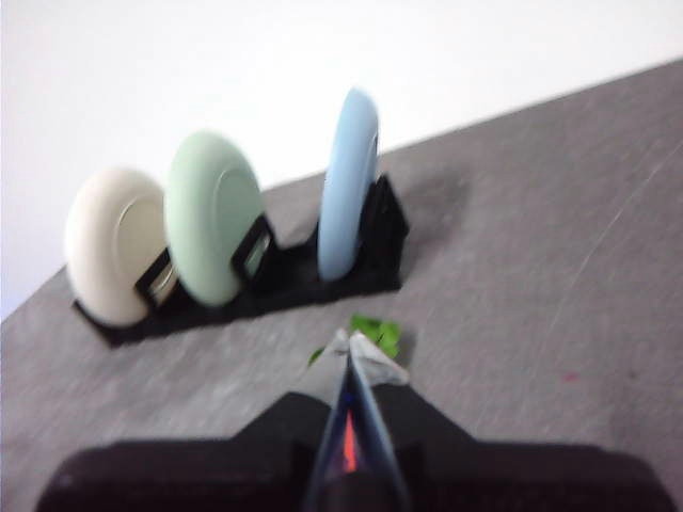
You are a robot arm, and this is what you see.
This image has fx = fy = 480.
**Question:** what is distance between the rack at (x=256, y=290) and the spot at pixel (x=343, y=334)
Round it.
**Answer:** 42 cm.

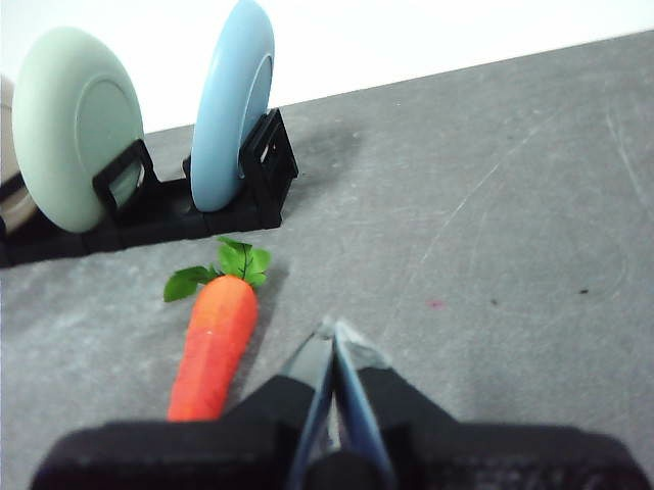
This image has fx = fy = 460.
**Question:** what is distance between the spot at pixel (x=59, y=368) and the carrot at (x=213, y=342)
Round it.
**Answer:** 15 cm.

